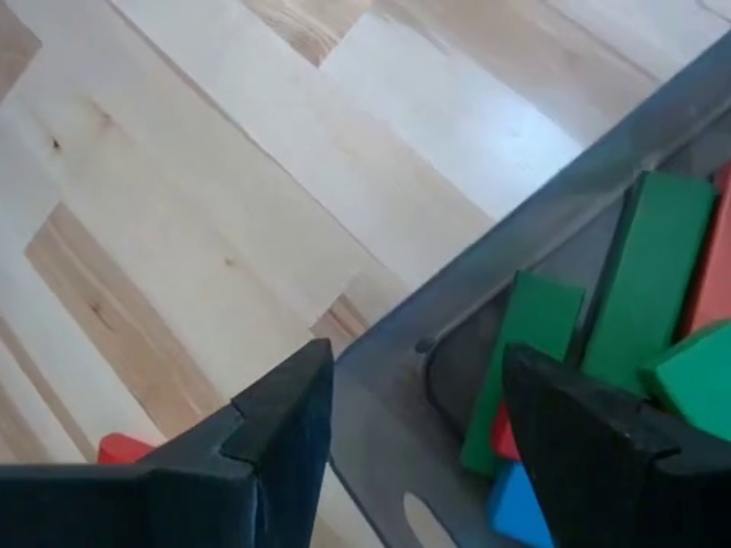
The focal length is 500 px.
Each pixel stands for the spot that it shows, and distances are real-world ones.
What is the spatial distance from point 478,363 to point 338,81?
136 mm

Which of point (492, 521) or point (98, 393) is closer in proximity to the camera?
point (492, 521)

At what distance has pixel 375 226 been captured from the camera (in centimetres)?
21.1

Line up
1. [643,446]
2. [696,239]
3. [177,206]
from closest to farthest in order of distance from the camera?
[643,446] < [696,239] < [177,206]

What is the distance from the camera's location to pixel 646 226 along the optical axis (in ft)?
0.53

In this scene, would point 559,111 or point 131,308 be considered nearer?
point 559,111

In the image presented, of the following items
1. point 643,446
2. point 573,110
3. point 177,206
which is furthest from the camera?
point 177,206

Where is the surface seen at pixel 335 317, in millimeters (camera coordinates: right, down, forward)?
(-13, 19, 214)

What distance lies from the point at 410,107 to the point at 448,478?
153mm

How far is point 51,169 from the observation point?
268 mm

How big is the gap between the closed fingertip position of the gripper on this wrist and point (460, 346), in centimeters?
9.1

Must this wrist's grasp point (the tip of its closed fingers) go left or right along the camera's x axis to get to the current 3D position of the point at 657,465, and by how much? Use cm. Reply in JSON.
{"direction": "right", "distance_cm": 2.2}

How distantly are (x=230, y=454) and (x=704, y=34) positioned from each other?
0.21 m

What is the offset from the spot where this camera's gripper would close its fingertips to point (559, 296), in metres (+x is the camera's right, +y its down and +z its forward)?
(0.055, -0.012, 0.060)

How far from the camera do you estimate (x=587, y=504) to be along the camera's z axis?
7.1 cm

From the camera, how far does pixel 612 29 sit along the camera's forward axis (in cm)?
18.6

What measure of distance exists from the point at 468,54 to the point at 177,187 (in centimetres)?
14.8

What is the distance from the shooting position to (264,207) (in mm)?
227

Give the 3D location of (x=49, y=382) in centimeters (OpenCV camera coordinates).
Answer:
(-16.6, 5.7, 25.9)

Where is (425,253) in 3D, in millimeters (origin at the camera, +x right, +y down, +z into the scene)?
(25, -8, 204)

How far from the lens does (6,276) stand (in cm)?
27.2

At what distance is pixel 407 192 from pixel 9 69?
247 millimetres

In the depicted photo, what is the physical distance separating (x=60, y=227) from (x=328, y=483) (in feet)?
0.63

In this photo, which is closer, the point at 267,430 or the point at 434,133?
the point at 267,430

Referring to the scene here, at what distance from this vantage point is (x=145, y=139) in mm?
250

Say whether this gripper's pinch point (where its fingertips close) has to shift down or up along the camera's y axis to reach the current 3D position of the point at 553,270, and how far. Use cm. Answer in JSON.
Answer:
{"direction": "up", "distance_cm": 2.1}

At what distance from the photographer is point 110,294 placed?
0.25 m
